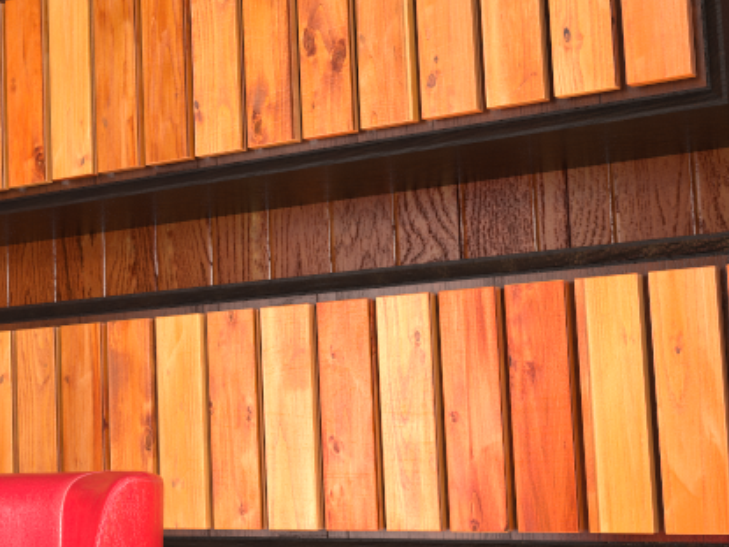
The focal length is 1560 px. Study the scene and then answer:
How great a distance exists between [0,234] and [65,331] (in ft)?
1.40

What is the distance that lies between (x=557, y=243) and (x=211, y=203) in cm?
55

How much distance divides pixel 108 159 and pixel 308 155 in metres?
0.35

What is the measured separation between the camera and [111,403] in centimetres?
233

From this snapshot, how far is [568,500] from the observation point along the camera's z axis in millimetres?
1951

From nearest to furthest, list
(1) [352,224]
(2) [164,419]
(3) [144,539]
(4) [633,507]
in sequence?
(3) [144,539] → (4) [633,507] → (2) [164,419] → (1) [352,224]

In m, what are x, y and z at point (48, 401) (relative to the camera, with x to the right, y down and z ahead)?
(-0.49, 0.20, 2.39)

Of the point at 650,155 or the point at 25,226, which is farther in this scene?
the point at 25,226

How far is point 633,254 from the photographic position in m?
1.96

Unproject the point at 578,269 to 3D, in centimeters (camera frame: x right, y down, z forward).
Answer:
(27, 0, 199)

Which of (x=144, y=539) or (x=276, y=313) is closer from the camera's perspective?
(x=144, y=539)

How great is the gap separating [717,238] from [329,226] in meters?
0.79

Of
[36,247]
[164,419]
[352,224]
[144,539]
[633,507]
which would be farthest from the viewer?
[36,247]

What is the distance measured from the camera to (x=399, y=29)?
2.11 meters

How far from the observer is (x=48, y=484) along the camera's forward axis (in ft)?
4.67

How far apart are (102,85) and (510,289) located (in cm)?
76

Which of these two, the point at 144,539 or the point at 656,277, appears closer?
the point at 144,539

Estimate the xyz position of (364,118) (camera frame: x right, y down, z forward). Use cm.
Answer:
(0, -21, 213)

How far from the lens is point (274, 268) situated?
258 centimetres

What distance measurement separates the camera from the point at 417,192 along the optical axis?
8.04ft

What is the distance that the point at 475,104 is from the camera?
2.05 m

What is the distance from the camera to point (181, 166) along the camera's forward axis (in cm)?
232

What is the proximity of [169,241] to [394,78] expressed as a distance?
72 centimetres
